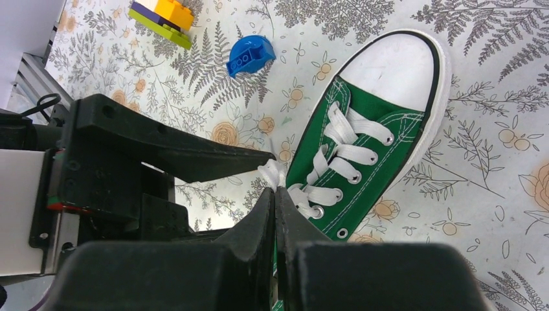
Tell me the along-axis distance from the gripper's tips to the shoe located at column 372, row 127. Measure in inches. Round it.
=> It's 2 inches.
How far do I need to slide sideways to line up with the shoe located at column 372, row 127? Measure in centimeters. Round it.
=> About 6 centimeters right.
